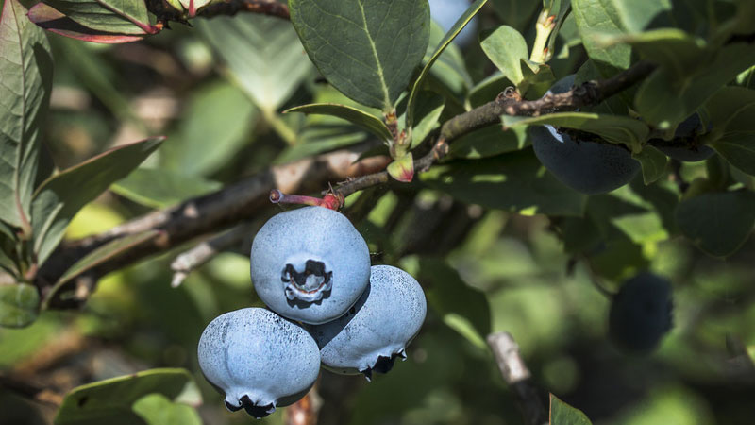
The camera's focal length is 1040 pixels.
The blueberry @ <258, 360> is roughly 14 mm across.
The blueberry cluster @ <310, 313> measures 24 mm across.
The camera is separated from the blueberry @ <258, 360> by 119 mm.
